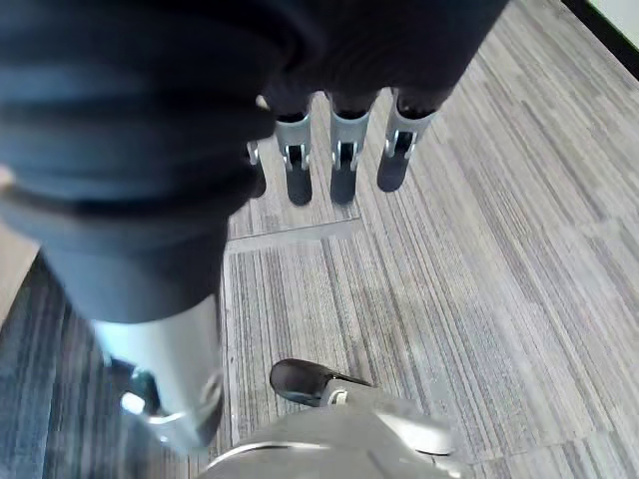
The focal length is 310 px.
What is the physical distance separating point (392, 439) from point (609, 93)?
1013 mm

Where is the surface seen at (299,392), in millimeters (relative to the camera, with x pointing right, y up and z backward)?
(-9, -224, -511)

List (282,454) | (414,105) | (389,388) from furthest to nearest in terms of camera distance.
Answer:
(389,388) > (282,454) > (414,105)

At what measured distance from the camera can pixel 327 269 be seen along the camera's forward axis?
2.027 ft

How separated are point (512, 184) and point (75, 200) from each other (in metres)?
0.799

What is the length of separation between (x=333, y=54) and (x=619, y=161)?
941 millimetres

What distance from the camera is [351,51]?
0.062 m

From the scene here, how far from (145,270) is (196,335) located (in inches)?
0.89

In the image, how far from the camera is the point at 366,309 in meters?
0.584

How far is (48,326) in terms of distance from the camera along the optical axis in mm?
583

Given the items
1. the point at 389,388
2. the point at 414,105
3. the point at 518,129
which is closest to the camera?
the point at 414,105

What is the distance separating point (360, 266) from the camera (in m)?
0.618

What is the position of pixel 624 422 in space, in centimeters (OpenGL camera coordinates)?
(51.7, -27.3, -49.9)

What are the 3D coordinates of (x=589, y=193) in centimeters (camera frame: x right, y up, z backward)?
(59.5, 12.8, -65.9)

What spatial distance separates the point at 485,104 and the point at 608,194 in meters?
0.324

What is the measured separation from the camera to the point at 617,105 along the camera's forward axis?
749 mm

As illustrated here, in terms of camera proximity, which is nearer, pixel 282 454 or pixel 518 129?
pixel 282 454

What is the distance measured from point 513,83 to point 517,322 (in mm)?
603

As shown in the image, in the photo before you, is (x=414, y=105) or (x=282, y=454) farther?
(x=282, y=454)

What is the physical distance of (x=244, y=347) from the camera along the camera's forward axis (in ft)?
1.857

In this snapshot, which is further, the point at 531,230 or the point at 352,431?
the point at 531,230

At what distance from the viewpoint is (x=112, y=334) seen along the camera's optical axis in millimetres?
63

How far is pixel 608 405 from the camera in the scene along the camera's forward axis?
510mm
